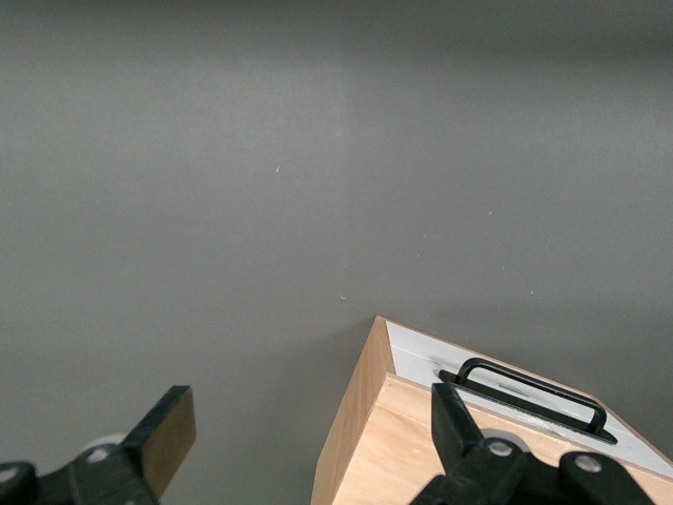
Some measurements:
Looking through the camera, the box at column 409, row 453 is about 40.0 cm away.
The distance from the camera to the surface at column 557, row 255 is 57.4 cm.
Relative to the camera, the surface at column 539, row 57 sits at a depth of 53.8 cm.
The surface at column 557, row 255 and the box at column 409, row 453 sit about 35.6 cm from each other.
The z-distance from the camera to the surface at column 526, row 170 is 56.0 cm.
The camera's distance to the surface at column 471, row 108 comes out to 55.2 cm.
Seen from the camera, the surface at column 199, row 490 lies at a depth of 65.2 cm.
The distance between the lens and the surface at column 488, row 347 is 59.8 cm.
